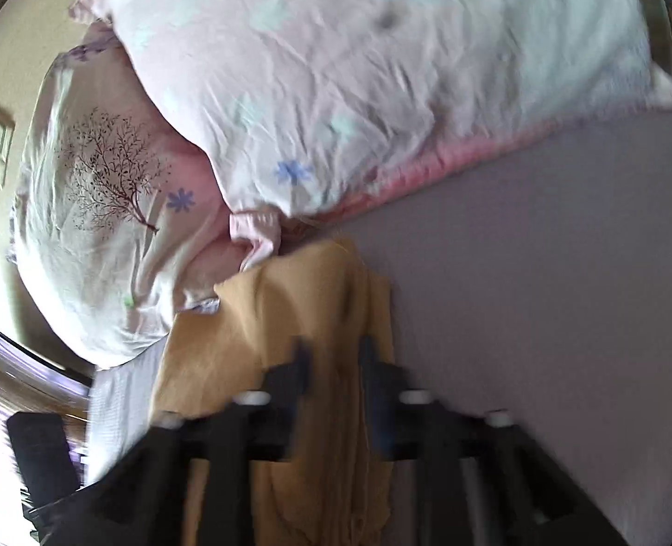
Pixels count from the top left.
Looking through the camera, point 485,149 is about 7 in away.
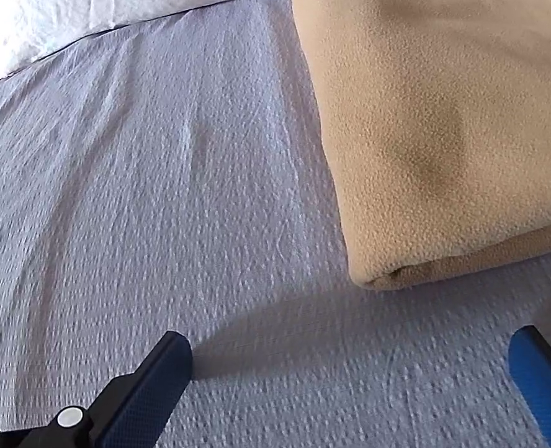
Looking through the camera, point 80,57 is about 11 in away.
